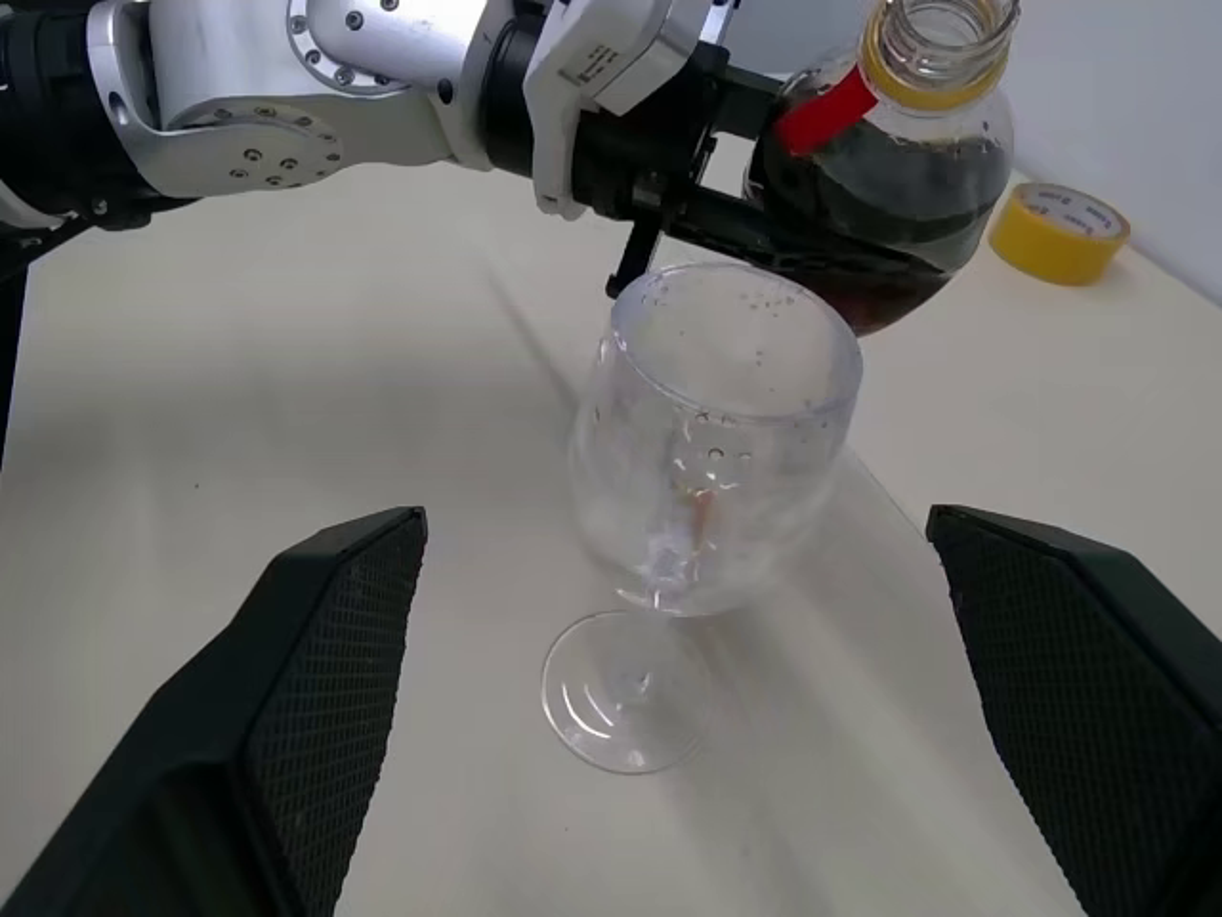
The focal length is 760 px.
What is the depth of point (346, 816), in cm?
7.5
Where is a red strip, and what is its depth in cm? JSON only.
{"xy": [808, 125], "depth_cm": 19.9}
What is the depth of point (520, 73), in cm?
22.2
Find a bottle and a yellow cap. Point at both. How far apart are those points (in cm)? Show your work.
Bottle: at (884, 151), depth ≈ 19.3 cm
Yellow cap: at (1058, 234), depth ≈ 53.7 cm
Gap across the image ≈ 26.9 cm
Depth gap = 53.7 − 19.3 = 34.4 cm
Total distance = √(gap across the image² + depth gap²) = √(26.9² + 34.4²) = 43.7 cm
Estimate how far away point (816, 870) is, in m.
0.260
